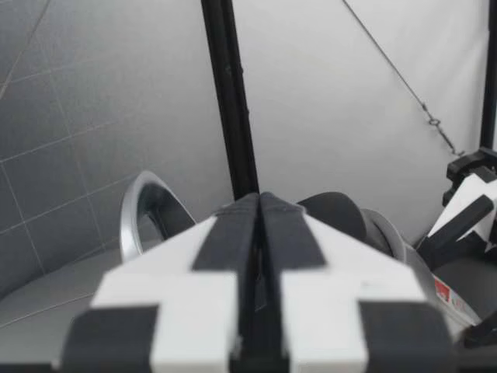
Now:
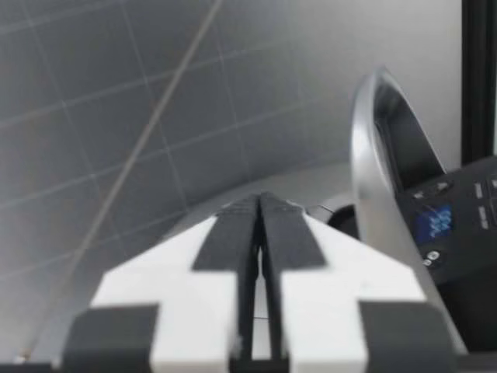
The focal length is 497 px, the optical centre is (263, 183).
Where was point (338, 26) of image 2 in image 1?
[113, 125]
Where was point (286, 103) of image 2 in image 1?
[72, 196]
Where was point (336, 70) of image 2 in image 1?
[117, 162]
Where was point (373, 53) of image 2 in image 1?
[148, 144]
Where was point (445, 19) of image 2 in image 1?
[206, 110]
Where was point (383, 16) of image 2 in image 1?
[152, 113]
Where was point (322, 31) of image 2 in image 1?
[99, 130]
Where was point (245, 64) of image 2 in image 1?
[28, 167]
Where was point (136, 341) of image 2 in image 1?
on the gripper
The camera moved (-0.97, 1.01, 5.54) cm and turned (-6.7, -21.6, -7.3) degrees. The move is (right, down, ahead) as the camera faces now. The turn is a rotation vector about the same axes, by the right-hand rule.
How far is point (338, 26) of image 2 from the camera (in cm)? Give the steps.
Same point in image 1: (113, 125)
Lens distortion: small
With the camera's turn undone = (113, 125) rotated by (6.7, 21.6, 7.3) degrees = (316, 61)
Shift in y = 61 − 26 = 35 px
Pixels from centre = 61 − 183 = -122 px
Depth = (focal length × move down − pixels from centre × move ahead) / shift = (497 × 1.01 − (-122) × 5.54) / 35 = (501.97 − (-675.88)) / 35 = 1177.85 / 35 = 33.7 cm
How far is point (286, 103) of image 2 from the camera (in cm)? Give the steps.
Same point in image 1: (72, 196)
Lens distortion: small
With the camera's turn undone = (72, 196) rotated by (6.7, 21.6, 7.3) degrees = (271, 127)
Shift in y = 127 − 103 = 24 px
Pixels from centre = 127 − 183 = -56 px
Depth = (focal length × move down − pixels from centre × move ahead) / shift = (497 × 1.01 − (-56) × 5.54) / 24 = (501.97 − (-310.24)) / 24 = 812.21 / 24 = 33.8 cm
